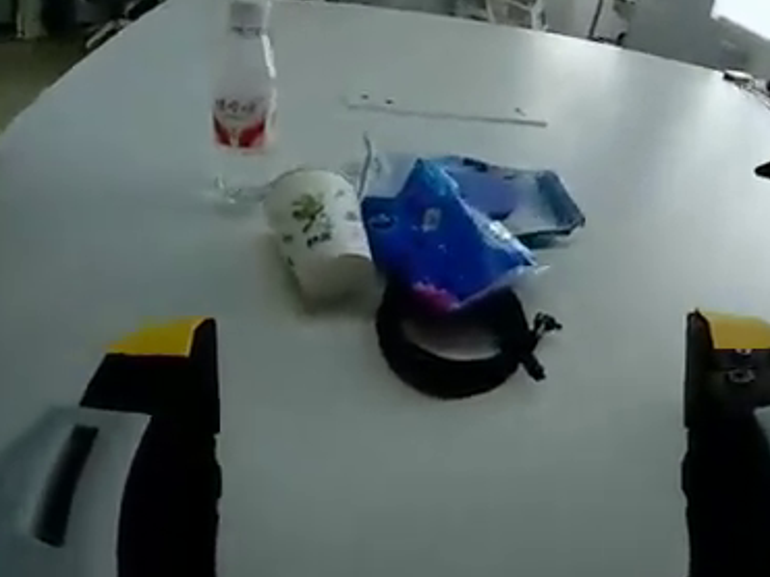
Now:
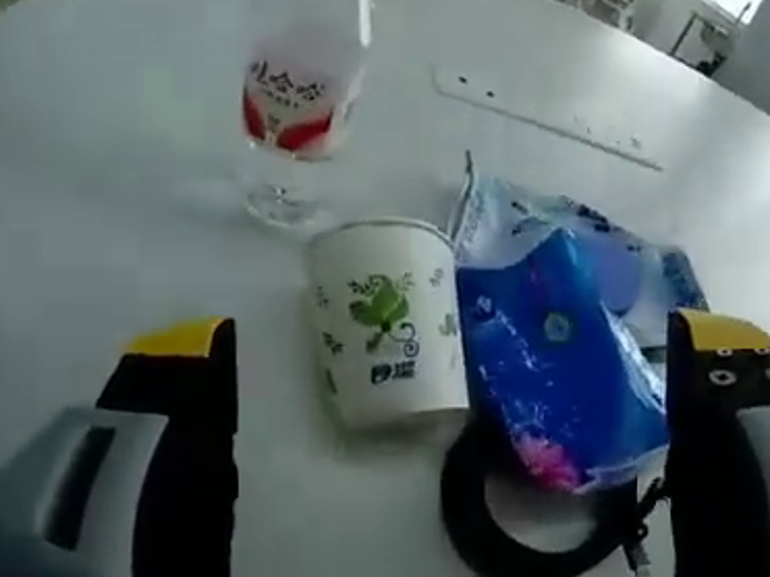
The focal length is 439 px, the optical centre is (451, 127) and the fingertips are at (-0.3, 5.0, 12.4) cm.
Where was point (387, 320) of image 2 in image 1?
[313, 214]
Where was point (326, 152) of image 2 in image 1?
[267, 146]
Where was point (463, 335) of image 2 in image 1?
[366, 226]
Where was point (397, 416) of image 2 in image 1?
[327, 266]
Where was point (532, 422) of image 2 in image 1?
[423, 274]
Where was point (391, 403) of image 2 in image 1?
[321, 256]
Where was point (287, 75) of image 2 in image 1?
[236, 102]
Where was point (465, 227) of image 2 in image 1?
[369, 180]
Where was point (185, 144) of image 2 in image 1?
[177, 173]
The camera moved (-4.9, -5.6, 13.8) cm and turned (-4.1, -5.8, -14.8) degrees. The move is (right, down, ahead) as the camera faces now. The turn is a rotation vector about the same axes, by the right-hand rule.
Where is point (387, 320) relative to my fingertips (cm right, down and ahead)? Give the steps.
In image 1: (313, 214)
Lens distortion: significant, but it mostly cancels in the depth
Corrected for the turn = (313, 214) rotated by (4.1, 5.8, 14.8) degrees = (348, 149)
Shift in y = 149 - 320 = -171 px
Pixels from centre = 149 - 127 = 22 px
Depth = (focal length * move down - pixels from centre * move ahead) / shift = (439 * (-5.6) - 22 * 13.8) / (-171) = (-2458.4 - 303.6) / (-171) = -2762 / (-171) = 16.2 cm
Right of the camera: about -2.5 cm
Down from the camera: about 7.6 cm
From the fingertips = (right, down, depth) - fingertips = (-2.5, 7.6, 16.2) - (-0.3, 5.0, 12.4) = (-2.2, 2.6, 3.8) cm
Would closing now pinch that exact spot? no
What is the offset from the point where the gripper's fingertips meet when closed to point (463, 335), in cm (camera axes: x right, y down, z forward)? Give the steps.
In image 1: (366, 226)
Lens distortion: too large to triangulate
Depth: about 19.9 cm
Right of the camera: about 0.6 cm
Down from the camera: about 10.2 cm
From the fingertips = (right, down, depth) - fingertips = (0.6, 10.2, 19.9) - (-0.3, 5.0, 12.4) = (0.9, 5.2, 7.5) cm
Would closing now pinch that exact spot? no
